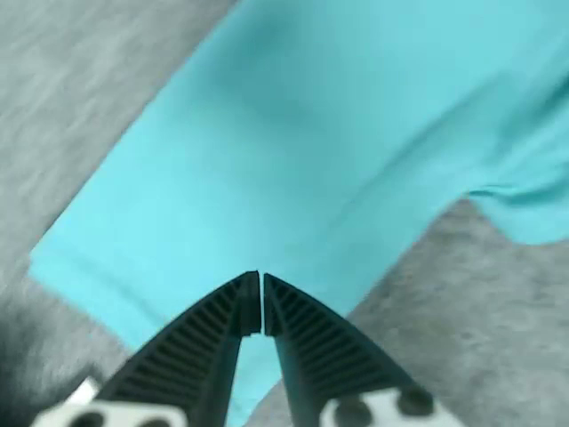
The real-world distance between the spot at (52, 234) and the spot at (205, 131) is approximately 0.109 m.
The distance from the spot at (196, 50) to the spot at (279, 17) is 0.046 m.
The camera's distance to the spot at (196, 50) comes out to 0.209 m.
Along the camera's viewing axis, the spot at (205, 131) is 0.215 m out.
